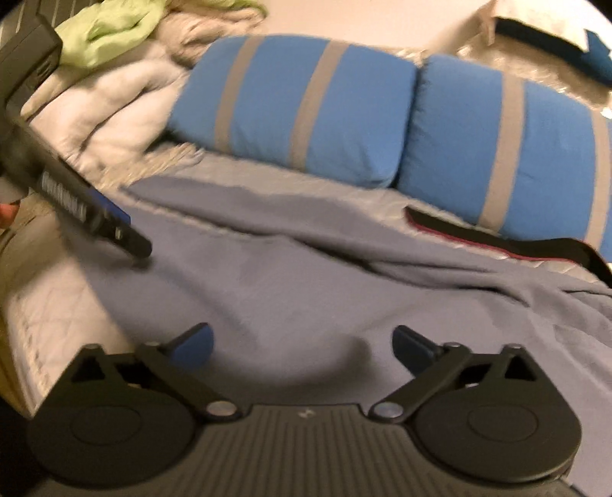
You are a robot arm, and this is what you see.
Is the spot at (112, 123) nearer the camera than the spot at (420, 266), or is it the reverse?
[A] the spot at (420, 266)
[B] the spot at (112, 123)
[A] the spot at (420, 266)
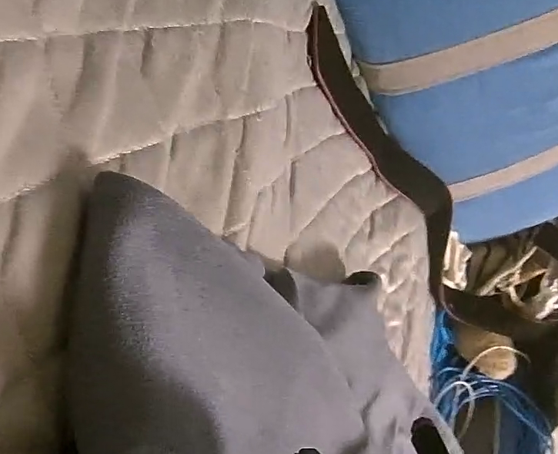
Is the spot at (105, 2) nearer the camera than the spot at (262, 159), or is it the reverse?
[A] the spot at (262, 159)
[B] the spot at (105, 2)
[B] the spot at (105, 2)
